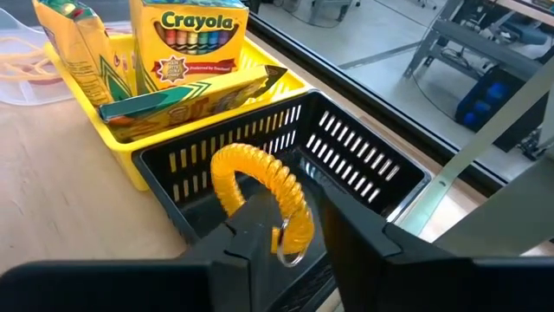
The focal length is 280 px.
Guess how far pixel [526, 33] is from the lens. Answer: 252 centimeters
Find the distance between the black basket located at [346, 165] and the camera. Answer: 23 centimeters
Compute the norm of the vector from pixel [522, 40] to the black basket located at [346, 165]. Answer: 338 centimeters
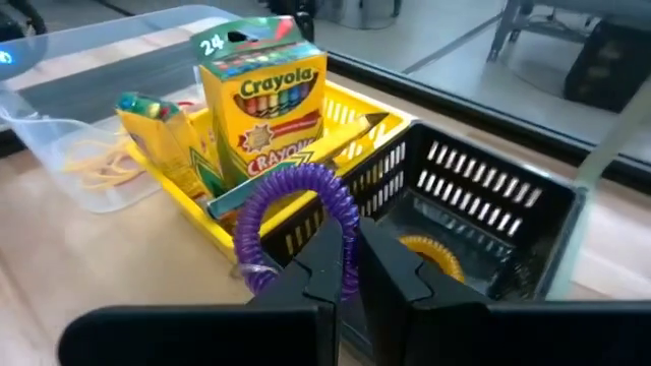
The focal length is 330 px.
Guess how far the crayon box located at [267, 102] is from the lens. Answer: 20 centimeters
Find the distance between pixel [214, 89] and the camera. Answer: 18 centimeters
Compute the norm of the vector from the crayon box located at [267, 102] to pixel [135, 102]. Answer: 7 centimeters
